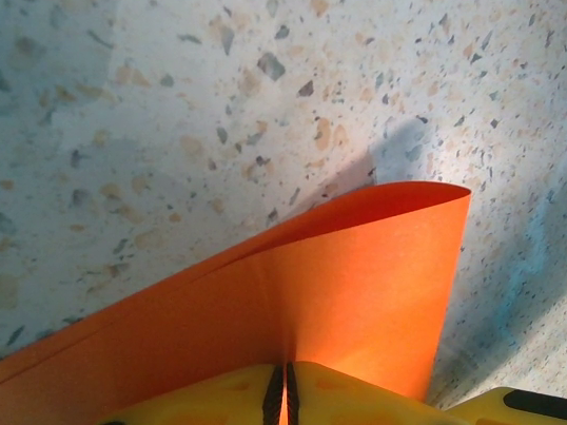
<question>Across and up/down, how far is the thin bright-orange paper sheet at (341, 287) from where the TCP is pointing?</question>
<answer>right by 1.3 cm / up by 2.2 cm</answer>
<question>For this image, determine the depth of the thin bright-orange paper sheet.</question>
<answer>8.7 cm</answer>
